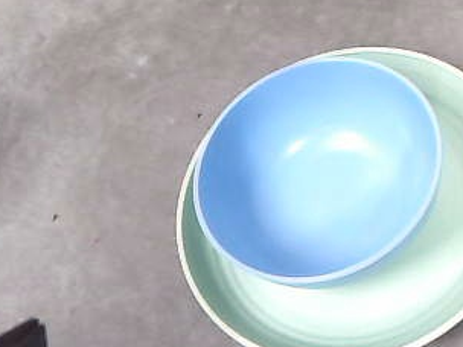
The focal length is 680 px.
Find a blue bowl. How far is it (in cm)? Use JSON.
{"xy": [317, 175], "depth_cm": 42.3}
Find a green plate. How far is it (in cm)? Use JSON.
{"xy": [395, 306], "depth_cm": 36.8}
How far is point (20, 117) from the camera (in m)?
0.53
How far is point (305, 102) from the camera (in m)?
0.42
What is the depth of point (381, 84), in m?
0.39
